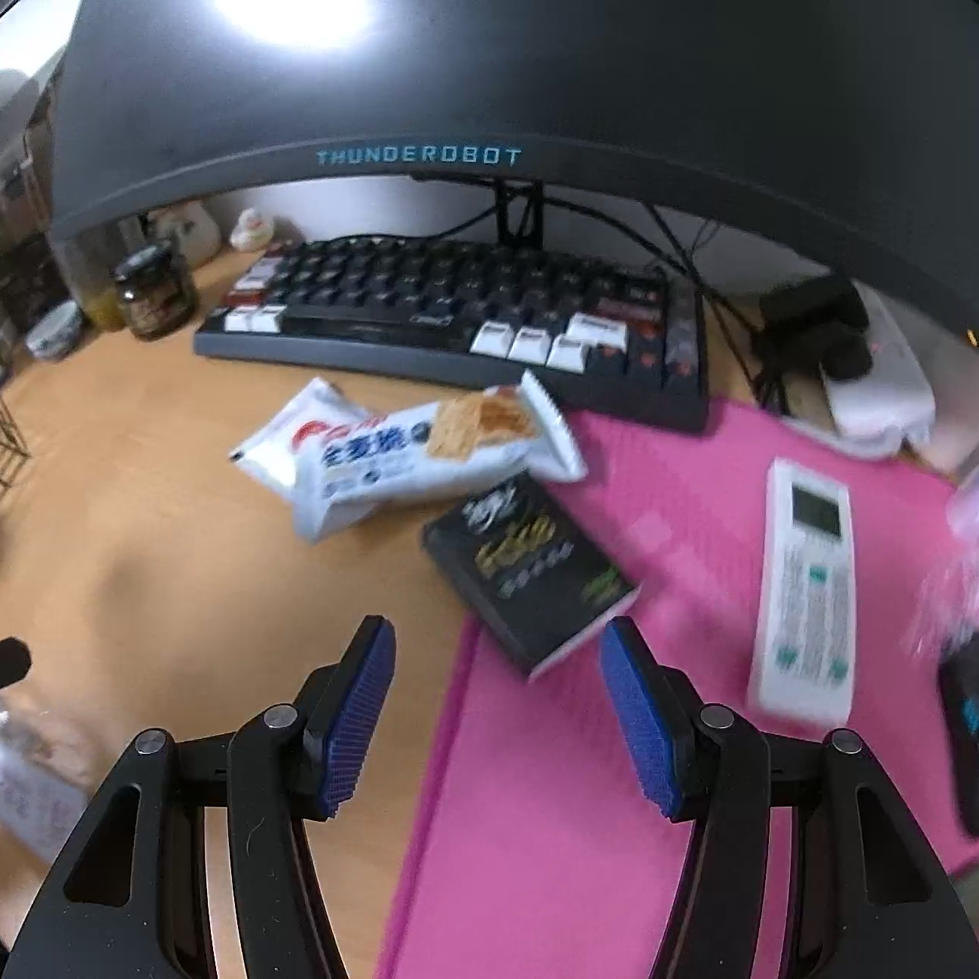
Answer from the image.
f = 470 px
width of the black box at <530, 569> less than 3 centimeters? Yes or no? No.
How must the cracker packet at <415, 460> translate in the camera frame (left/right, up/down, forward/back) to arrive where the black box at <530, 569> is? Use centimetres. Right by 4.1 centimeters, down by 3.7 centimeters and back by 2.2 centimeters.
